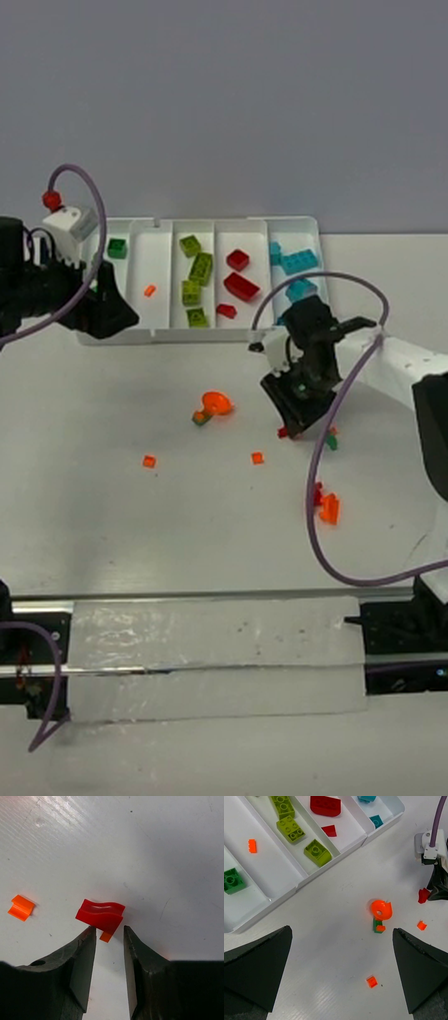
**Quick one: fingertip distance to the green brick at pixel [377, 923]?**
235mm

